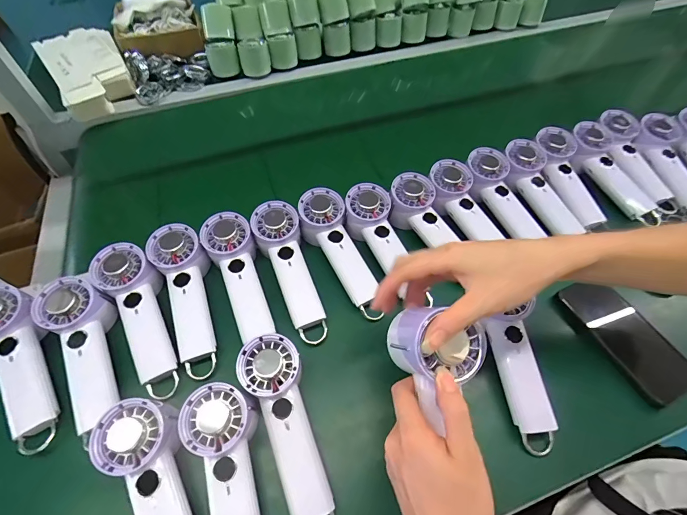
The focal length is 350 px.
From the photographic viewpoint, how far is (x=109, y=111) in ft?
2.38

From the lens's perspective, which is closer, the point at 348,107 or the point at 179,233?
the point at 179,233

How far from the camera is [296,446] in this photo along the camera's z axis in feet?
1.11

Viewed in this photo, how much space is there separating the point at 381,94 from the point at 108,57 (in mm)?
674

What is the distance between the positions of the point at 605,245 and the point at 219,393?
1.219 ft

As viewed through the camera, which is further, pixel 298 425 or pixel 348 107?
pixel 348 107

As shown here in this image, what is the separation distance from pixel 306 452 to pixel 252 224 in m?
0.28

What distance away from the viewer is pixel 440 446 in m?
0.25

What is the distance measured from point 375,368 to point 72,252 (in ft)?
1.77

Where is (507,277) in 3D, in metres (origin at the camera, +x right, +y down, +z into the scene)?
(0.129, 0.015, 0.271)

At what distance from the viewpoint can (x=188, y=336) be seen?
414 millimetres

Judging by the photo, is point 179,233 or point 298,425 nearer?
point 298,425

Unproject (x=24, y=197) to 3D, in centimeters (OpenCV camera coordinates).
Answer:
(-149.1, -28.2, 161.1)

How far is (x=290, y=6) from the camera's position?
775 millimetres

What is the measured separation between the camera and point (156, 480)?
1.038 ft

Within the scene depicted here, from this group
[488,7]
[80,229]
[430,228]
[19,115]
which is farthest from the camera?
[488,7]

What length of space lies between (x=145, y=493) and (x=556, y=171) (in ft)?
2.24

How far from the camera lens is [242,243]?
1.488 feet

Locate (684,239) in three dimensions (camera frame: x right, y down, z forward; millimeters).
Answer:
(289, -15, 293)

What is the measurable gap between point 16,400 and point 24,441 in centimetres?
4.3

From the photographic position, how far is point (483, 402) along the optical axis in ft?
1.37

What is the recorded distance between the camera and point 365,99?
1.01 m

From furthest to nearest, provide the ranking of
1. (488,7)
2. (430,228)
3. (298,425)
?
1. (488,7)
2. (430,228)
3. (298,425)
